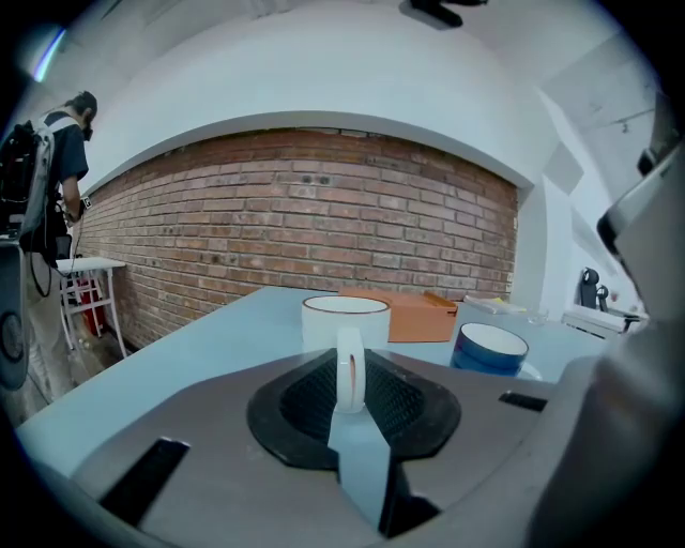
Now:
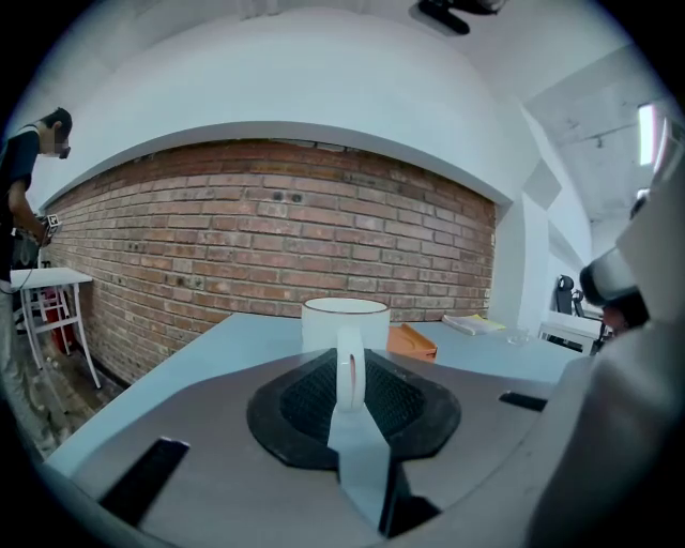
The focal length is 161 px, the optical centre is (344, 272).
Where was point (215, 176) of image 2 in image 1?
[247, 163]
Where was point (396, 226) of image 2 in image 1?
[419, 206]
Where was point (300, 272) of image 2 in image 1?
[328, 248]
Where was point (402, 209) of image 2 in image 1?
[425, 189]
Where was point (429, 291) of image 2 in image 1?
[451, 270]
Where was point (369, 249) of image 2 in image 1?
[393, 228]
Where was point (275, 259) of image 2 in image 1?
[305, 236]
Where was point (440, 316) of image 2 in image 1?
[462, 296]
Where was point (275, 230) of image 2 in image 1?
[305, 210]
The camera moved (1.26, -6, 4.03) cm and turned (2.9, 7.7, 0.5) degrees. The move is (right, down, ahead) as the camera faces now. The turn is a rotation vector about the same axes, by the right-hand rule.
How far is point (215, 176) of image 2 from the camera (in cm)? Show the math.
In image 1: (247, 163)
Lens distortion: too large to triangulate
Estimated depth ≈ 48.1 cm
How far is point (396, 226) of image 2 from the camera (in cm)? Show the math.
In image 1: (419, 206)
Lens distortion: too large to triangulate
Estimated depth ≈ 61.1 cm
